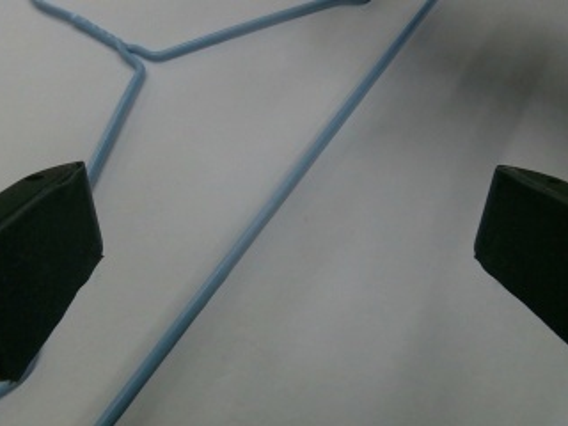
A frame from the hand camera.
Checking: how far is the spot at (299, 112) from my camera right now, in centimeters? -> ~20.3 cm
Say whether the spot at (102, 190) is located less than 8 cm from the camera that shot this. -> no
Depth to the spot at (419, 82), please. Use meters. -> ~0.226 m
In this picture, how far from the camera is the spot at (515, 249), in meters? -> ~0.084 m
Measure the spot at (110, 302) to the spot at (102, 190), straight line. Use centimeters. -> ~5.1 cm
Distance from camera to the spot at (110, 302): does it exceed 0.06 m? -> yes
